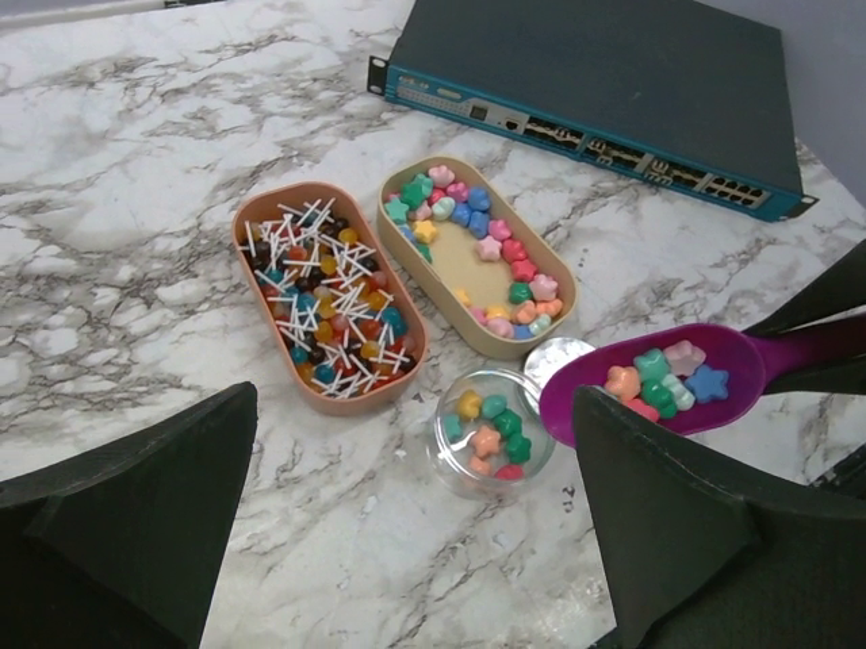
| approach-axis distance from the jaw tips to the beige oval tray at <455, 269> (centimetres) | 26.1 |
| approach-axis distance from the jaw tips to the tan oval tray at <260, 208> (centimetres) | 26.5 |
| approach-axis distance from the jaw tips to the scoop (centimetres) | 8.8 |
| side offset from the fingertips to the tan oval tray at <260, 208> (centimetres) | left 13.5 |
| lateral correction for the beige oval tray at <455, 269> (centimetres) | right 2.3 |
| required lateral move for the scoop | right |
